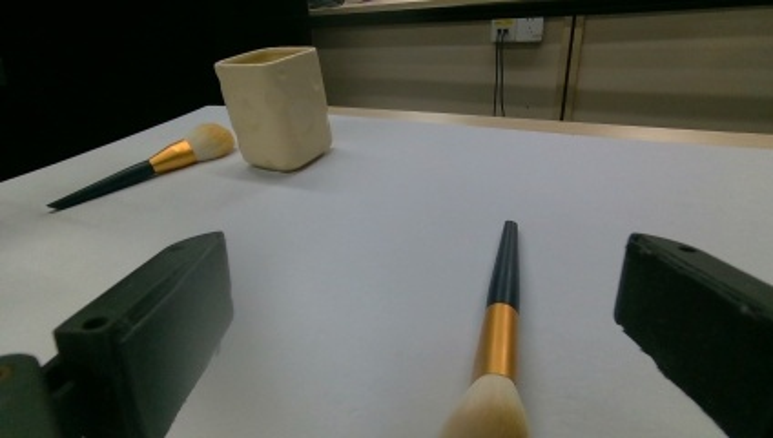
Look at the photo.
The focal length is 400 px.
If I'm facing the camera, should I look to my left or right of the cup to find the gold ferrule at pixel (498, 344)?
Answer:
Left
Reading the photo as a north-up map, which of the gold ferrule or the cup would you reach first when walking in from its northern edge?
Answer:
The cup
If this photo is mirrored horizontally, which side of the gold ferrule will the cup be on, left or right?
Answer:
Right
